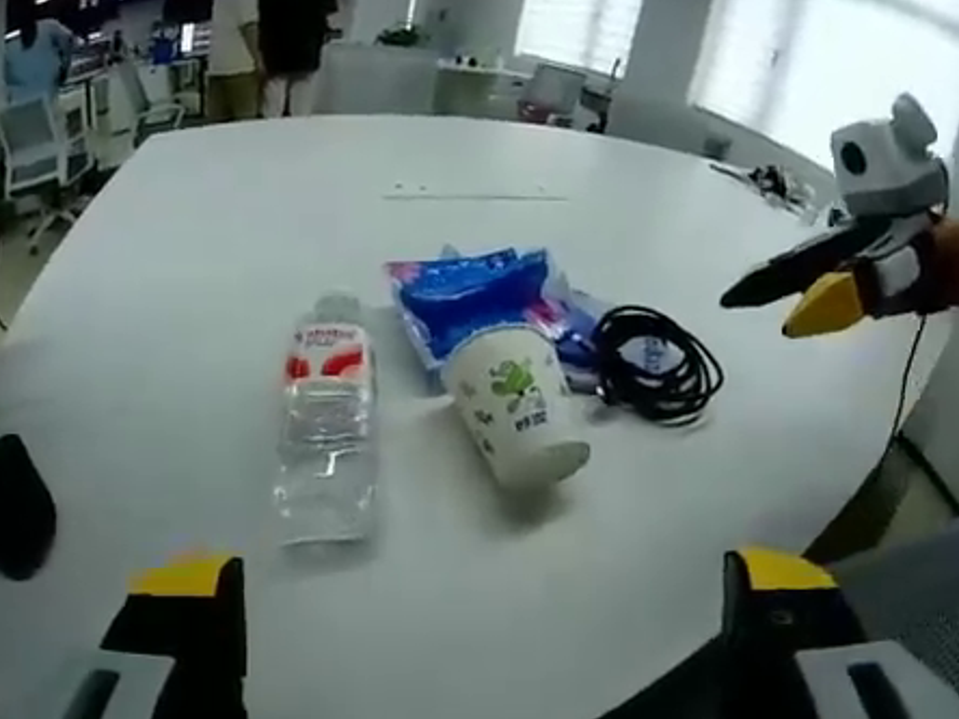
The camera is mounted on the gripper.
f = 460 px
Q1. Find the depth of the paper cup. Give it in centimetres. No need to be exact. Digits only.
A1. 24

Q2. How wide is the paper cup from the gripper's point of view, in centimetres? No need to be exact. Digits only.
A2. 6

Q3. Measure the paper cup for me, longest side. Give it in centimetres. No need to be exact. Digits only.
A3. 9

